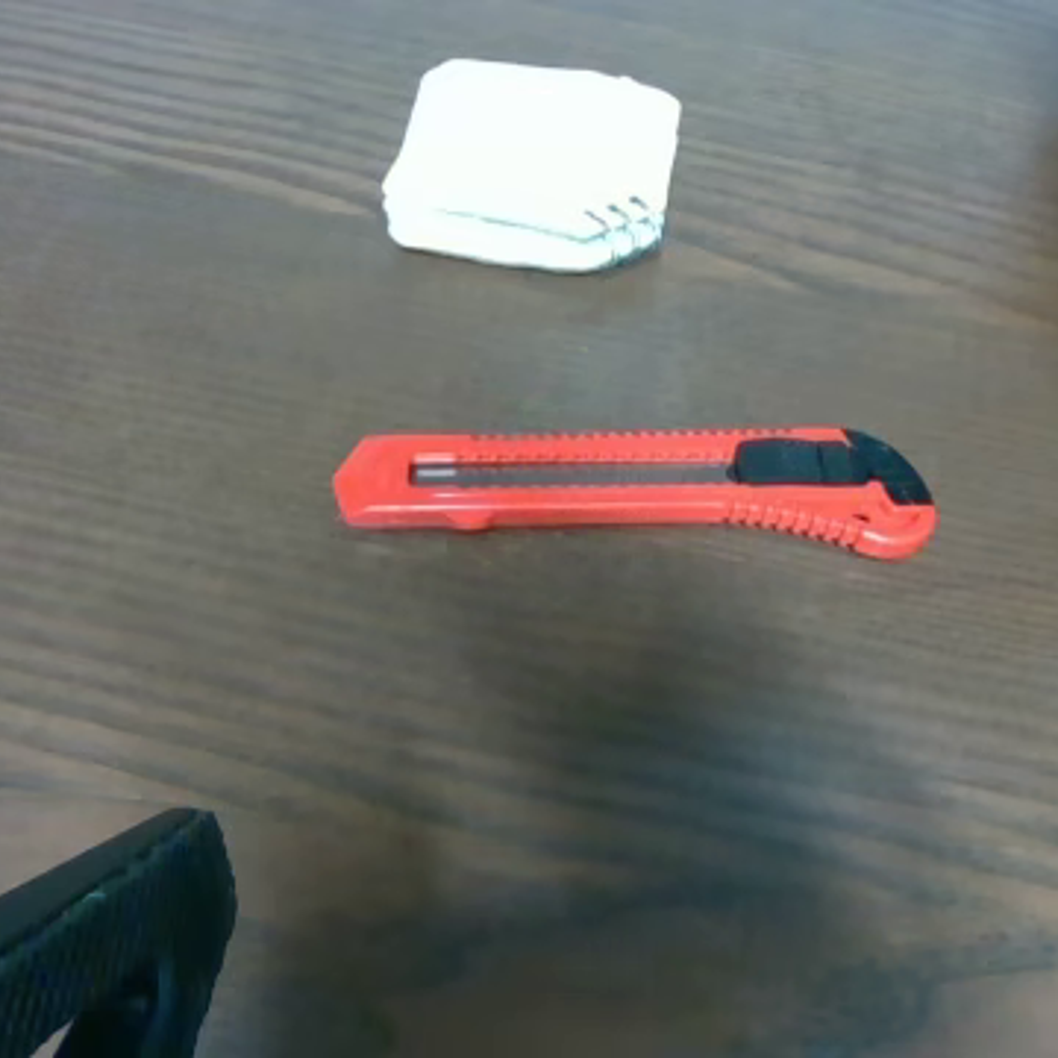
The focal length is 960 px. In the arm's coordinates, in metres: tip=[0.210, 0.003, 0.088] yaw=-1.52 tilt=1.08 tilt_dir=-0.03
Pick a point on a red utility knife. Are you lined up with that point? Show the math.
Red utility knife: at (818, 483)
Where the gripper would land if lowered straight down: (588, 1020)
Gap right in the picture: about 0.051 m
Gap up in the picture: about 0.121 m
Picture right, in the arm's axes = (cos(yaw), sin(yaw)) = (cos(-1.52), sin(-1.52)) = (0.051, -0.999)
Picture up, in the arm's axes = (-sin(yaw), cos(yaw)) = (0.999, 0.051)
Move = gap right * picture right + gap up * picture up = 0.051 * (0.051, -0.999) + 0.121 * (0.999, 0.051) = (0.123, -0.045) m
New position = tip + move = (0.210, 0.003) + (0.123, -0.045) = (0.333, -0.042) m
Length of the move = sqrt(0.123^2 + (-0.045)^2) = 0.131 m
Lined up (within 0.02 m)? 0.131 >= 0.02, so no
